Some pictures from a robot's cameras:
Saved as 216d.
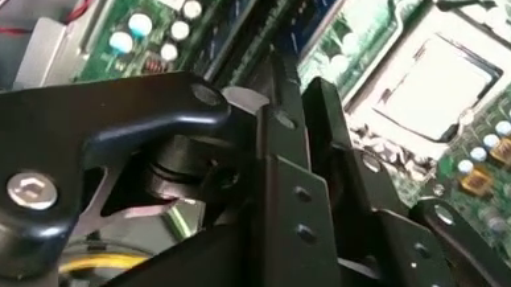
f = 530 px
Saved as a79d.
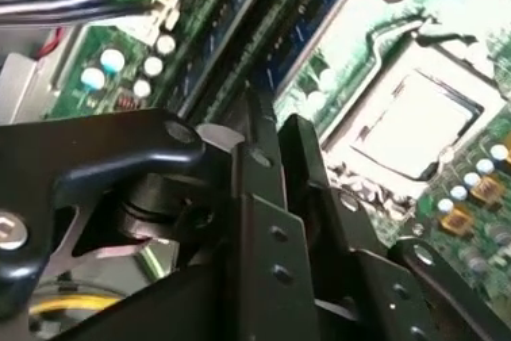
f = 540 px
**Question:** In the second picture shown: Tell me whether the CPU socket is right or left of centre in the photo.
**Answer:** right

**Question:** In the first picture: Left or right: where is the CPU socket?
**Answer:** right

